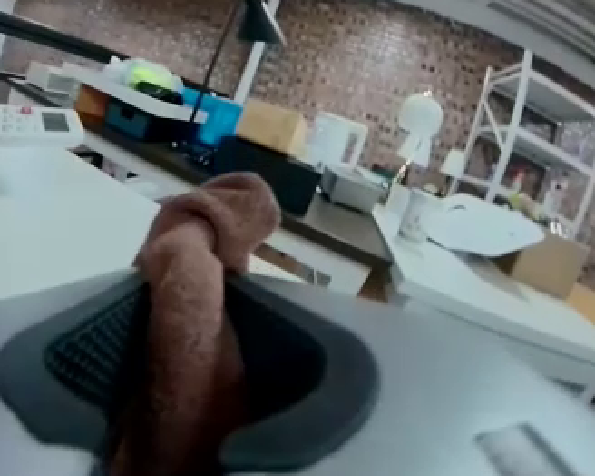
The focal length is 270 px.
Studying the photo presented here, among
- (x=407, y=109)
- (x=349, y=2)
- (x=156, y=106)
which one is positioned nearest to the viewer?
(x=156, y=106)

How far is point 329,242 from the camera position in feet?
1.605

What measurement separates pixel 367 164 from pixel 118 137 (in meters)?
2.347

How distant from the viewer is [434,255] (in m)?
0.589

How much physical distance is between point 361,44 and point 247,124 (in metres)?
2.379

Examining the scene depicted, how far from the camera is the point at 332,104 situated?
7.891 ft

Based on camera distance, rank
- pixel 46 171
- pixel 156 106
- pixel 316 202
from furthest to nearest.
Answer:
pixel 316 202
pixel 156 106
pixel 46 171

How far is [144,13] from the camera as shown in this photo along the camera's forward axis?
219.6 cm

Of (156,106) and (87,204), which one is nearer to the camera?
(87,204)

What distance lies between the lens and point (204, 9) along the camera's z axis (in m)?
2.175

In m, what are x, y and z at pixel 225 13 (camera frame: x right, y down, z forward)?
(-0.586, -2.304, 2.181)

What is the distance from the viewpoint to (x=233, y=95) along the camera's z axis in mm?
2457

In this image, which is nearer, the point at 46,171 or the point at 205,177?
the point at 46,171

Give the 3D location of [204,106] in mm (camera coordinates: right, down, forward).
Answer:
(-257, -378, 706)

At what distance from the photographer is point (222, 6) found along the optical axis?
215.3 centimetres

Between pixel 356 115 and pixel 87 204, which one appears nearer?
pixel 87 204

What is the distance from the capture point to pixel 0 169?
16.5 cm

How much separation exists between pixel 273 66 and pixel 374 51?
0.967m

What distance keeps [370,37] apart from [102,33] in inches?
133.82

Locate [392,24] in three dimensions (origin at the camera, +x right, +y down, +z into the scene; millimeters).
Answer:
(1040, -1804, 2132)

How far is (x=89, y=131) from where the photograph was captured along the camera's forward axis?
46.5 cm

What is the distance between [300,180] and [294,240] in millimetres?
104

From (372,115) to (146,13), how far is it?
291.3cm
